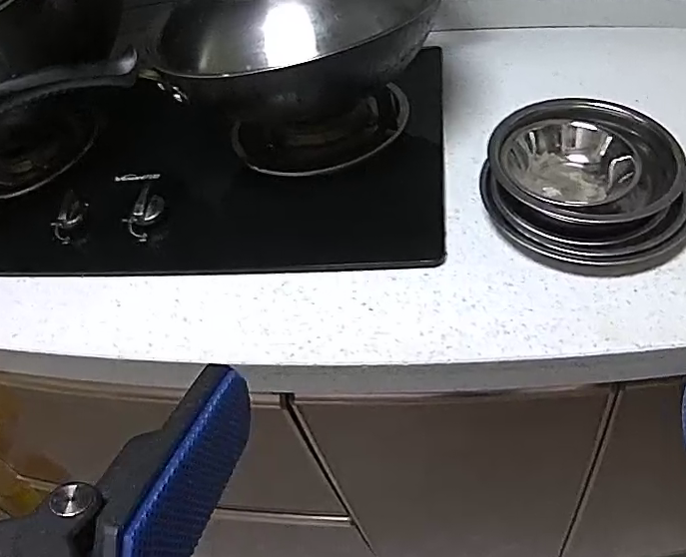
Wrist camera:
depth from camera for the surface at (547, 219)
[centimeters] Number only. 37.9
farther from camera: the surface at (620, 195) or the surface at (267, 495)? surface at (267, 495)
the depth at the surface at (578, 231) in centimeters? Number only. 37.2
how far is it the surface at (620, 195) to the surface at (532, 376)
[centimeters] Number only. 13.7
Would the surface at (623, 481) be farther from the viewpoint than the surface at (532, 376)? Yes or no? yes
